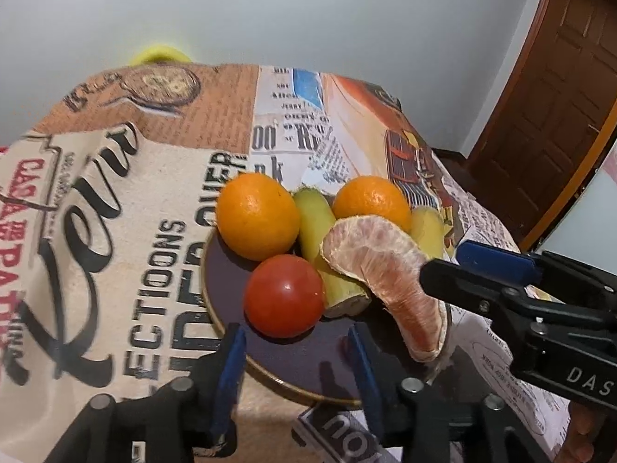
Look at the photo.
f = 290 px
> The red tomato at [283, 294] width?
44 mm
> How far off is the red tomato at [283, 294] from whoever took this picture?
149 mm
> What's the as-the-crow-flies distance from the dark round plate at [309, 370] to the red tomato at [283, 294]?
49 mm
